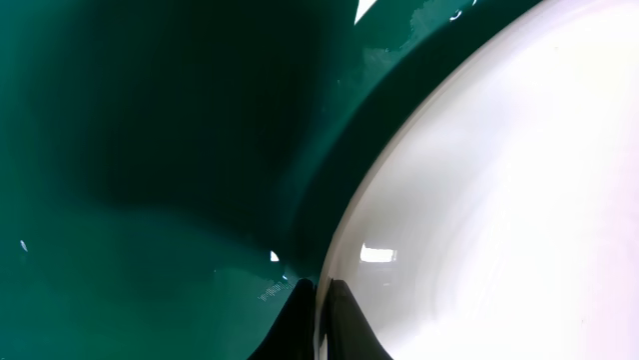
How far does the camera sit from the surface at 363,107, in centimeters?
around 8.8 cm
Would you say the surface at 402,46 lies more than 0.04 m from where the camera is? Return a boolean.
true
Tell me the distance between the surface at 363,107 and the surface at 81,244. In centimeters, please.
around 8.9 cm
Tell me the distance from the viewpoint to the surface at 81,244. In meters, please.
around 0.091 m
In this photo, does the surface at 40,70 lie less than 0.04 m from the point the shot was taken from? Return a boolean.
false
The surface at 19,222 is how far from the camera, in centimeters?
around 8.6 cm
